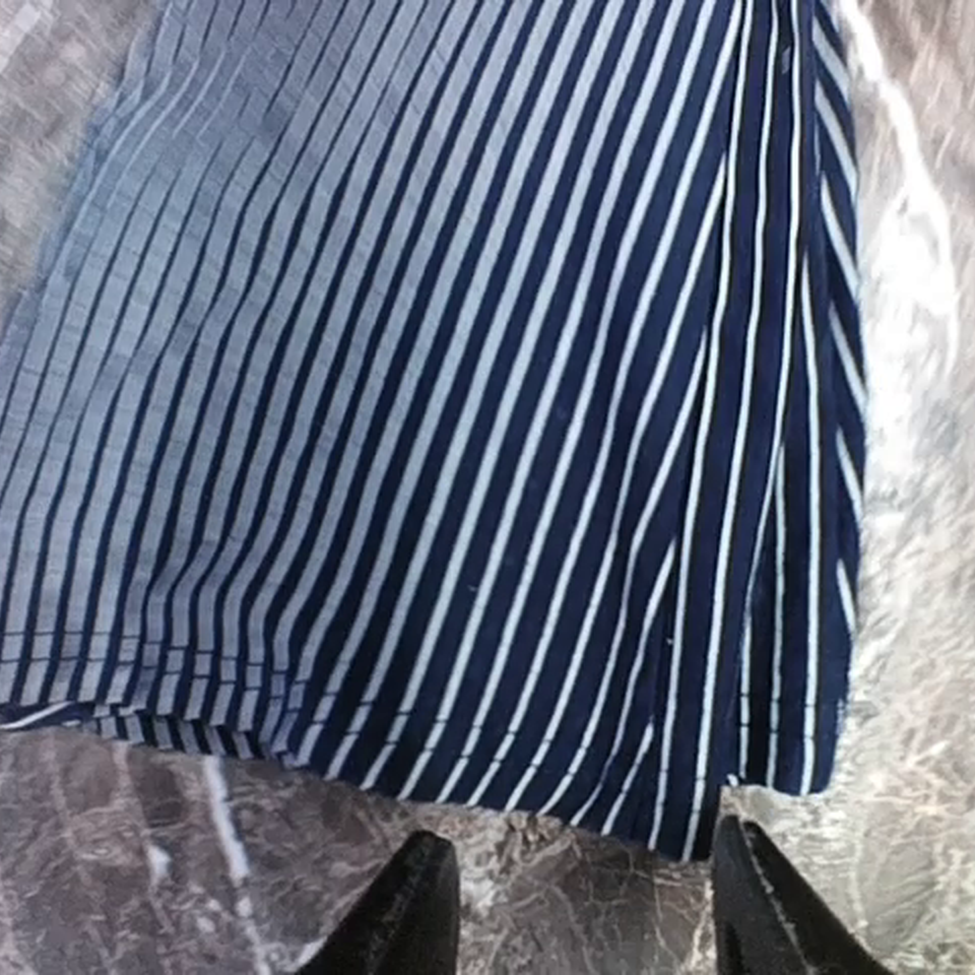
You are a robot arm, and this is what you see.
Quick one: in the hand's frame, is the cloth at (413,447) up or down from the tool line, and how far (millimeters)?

Up 43 mm.

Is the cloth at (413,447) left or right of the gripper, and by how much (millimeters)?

Left 31 mm.

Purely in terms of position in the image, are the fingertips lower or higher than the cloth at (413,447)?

Lower.

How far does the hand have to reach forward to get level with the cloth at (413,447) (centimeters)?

5.5 cm.

